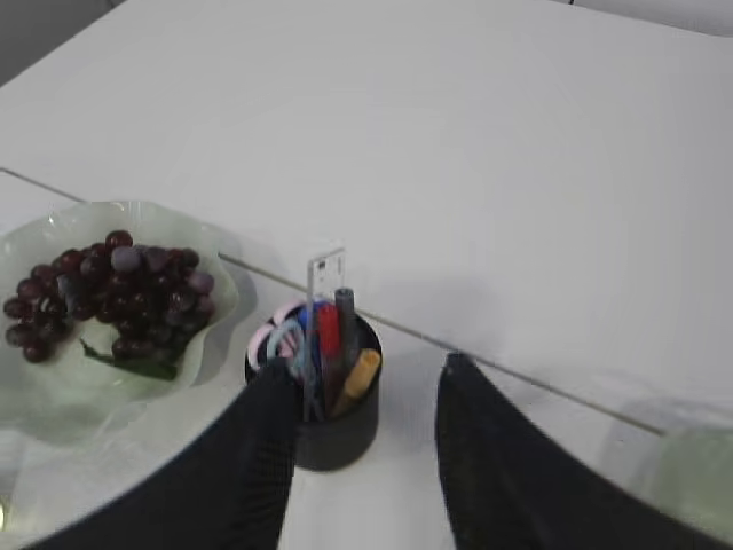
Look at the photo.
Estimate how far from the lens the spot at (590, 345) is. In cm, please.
45.5 cm
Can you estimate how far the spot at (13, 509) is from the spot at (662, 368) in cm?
48.7 cm
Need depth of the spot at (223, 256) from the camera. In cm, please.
52.3 cm
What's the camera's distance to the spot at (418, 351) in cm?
45.7 cm
